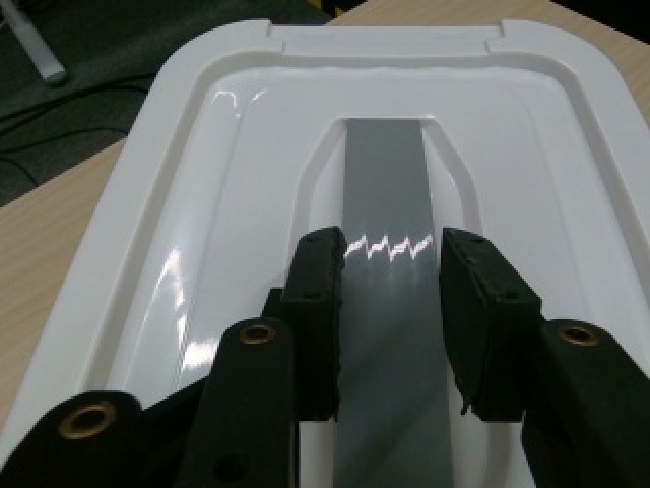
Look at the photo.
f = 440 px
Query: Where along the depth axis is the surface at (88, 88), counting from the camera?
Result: About 1.45m
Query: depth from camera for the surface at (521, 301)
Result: About 0.08m
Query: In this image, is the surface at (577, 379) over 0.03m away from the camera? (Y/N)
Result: Y
